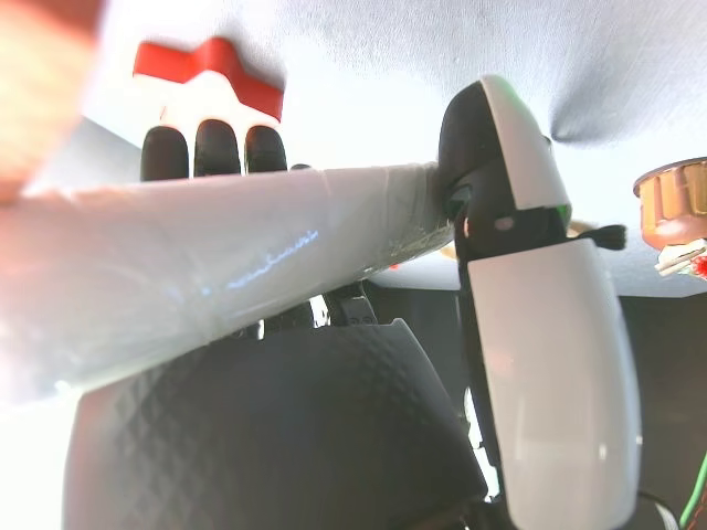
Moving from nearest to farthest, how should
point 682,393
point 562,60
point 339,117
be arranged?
point 562,60
point 339,117
point 682,393

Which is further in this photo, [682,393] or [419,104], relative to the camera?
[682,393]

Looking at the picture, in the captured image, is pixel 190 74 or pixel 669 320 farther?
pixel 669 320

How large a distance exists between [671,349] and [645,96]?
66.7 cm

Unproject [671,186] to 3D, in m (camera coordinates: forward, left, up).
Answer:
(0.204, -0.192, 0.060)

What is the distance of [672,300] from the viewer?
61.9 cm

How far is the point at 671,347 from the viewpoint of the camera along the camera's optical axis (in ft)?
2.005

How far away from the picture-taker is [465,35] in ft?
0.443

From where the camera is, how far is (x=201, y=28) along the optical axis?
14.0 cm

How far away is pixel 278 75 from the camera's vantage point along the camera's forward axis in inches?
6.55

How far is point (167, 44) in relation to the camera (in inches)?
5.92

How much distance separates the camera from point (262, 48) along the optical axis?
0.492 ft

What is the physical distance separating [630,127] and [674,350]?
64.6 centimetres

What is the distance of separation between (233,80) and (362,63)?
0.192 ft

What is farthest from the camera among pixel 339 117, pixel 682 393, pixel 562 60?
pixel 682 393

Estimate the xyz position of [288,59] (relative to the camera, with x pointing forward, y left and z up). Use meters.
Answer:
(0.155, 0.030, 0.102)

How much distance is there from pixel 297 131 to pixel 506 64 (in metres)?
0.122

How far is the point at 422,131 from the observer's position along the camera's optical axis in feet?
0.668

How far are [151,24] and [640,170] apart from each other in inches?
10.99

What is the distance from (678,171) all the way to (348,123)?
0.201 m

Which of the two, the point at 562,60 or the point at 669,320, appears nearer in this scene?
the point at 562,60

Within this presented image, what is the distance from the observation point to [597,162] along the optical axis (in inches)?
8.37

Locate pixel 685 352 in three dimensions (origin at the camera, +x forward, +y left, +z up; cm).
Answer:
(59.8, -59.1, -12.2)
